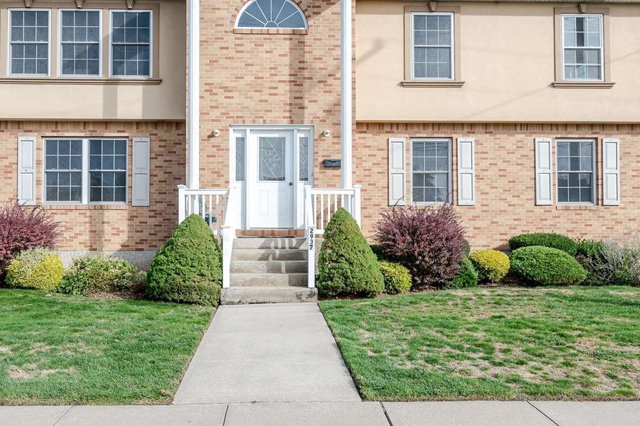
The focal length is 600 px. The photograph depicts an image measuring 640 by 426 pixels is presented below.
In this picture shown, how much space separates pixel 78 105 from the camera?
13.3 meters

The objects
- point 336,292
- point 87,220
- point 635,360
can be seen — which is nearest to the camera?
point 635,360

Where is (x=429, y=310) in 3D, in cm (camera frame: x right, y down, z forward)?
(168, 148, 923)

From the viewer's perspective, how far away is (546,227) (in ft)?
46.3

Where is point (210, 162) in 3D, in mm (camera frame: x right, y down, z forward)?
(-2315, -1075, 12544)

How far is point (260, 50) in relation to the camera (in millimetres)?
12728

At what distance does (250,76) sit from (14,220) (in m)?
5.58

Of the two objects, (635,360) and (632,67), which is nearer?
(635,360)

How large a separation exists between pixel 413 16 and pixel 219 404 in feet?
36.3

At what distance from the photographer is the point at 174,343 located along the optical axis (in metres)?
7.19

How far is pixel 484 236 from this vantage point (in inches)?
551

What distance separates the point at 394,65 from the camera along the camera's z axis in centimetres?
1385

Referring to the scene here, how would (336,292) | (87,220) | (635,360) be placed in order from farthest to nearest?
1. (87,220)
2. (336,292)
3. (635,360)

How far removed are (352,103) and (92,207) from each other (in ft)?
20.4

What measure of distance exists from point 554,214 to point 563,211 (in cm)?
22

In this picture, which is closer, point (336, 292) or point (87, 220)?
point (336, 292)

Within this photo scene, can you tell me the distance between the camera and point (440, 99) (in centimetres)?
1394

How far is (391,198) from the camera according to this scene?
45.8ft

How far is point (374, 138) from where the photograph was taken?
14002 mm

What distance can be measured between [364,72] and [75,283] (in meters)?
7.68

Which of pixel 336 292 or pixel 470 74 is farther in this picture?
pixel 470 74

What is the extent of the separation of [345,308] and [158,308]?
291 centimetres

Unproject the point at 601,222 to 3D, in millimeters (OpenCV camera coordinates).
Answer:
(6585, 218, 14246)
